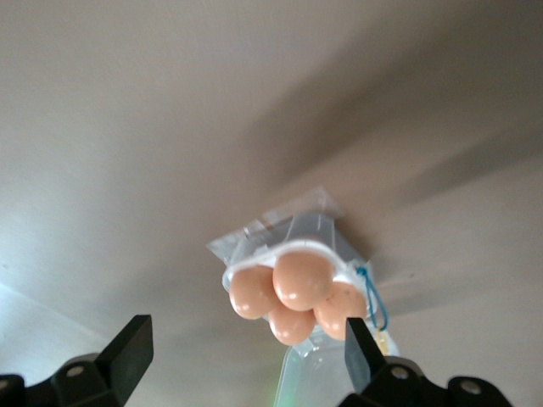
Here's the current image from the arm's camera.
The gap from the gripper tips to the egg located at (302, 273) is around 65mm.
